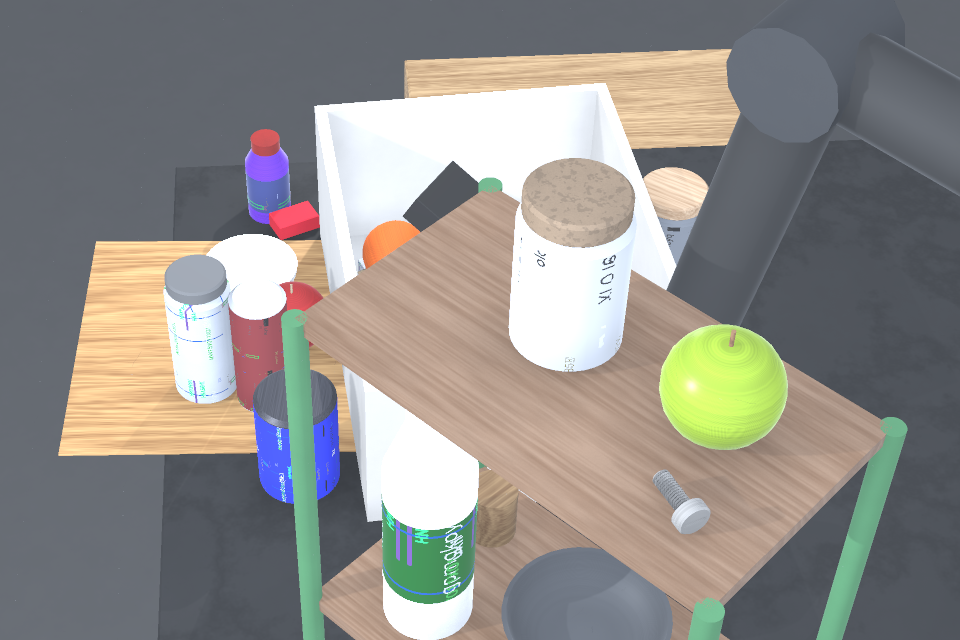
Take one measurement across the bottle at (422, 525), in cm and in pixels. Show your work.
True span ≈ 5.8 cm
Endpoints: (382, 525), (476, 525)
Span in the image = 476 − 382 = 94 px
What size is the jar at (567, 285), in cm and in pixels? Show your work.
True span ≈ 11.6 cm
Endpoints: (557, 370), (583, 159)
Span in the image = √((583 − 557)² + (370 − 159)²) = 213 px
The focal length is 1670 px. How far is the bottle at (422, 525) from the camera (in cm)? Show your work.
Depth = focal length × true span / span in the image = 1670 × 5.8 / 94 = 103.0 cm
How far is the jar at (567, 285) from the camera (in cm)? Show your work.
Depth = focal length × true span / span in the image = 1670 × 11.6 / 213 = 90.9 cm
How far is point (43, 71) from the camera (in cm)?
355.8
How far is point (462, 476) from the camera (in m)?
1.005
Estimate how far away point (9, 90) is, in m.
3.506
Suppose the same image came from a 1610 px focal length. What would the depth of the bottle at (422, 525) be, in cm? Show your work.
Depth = focal length × true span / span in the image = 1610 × 5.8 / 94 = 99.3 cm
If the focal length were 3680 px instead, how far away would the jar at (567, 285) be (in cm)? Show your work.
Depth = focal length × true span / span in the image = 3680 × 11.6 / 213 = 200.4 cm
